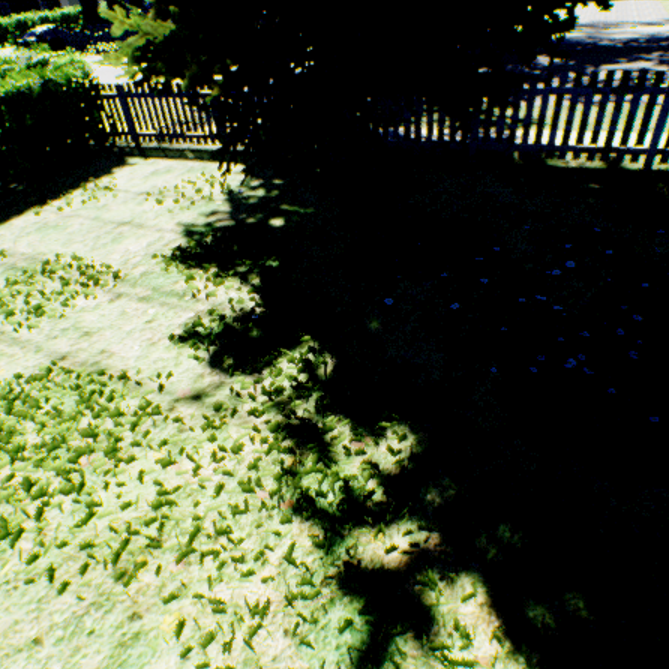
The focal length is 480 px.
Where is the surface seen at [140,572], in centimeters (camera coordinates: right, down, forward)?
(-118, 143, 282)

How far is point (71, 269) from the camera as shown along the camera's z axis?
613 cm

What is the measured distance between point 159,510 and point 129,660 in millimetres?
890

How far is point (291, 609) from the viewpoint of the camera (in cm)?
262

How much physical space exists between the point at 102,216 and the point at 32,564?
6.01 metres

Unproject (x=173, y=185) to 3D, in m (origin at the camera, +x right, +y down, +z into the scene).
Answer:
(-2.93, -2.67, 8.52)

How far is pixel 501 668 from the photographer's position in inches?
92.9

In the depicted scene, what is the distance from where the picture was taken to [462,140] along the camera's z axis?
8.14m

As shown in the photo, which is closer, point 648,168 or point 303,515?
point 303,515

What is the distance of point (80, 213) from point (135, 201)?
902 millimetres

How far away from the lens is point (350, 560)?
2827 millimetres

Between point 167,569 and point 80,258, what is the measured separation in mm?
4871

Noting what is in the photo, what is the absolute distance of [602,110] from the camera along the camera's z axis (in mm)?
7164

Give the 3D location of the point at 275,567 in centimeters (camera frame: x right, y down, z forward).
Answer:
(-36, 138, 281)

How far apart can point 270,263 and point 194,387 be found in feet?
7.33

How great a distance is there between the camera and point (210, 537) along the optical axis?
117 inches

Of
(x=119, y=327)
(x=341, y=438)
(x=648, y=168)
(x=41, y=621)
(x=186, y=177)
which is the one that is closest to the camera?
(x=41, y=621)

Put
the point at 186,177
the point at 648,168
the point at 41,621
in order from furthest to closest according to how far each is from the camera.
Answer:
the point at 186,177
the point at 648,168
the point at 41,621

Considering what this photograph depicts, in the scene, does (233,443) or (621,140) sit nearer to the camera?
(233,443)

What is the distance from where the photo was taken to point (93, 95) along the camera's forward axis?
1008 centimetres

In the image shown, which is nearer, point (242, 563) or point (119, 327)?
point (242, 563)

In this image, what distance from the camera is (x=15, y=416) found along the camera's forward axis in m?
3.98

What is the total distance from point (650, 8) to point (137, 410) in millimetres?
29742
